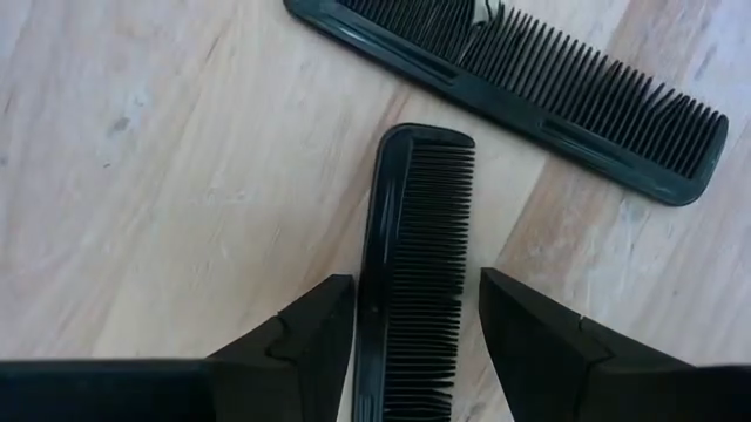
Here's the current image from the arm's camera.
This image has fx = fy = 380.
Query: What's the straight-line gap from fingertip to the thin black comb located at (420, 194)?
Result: The gap from the gripper tips to the thin black comb located at (420, 194) is around 0.029 m.
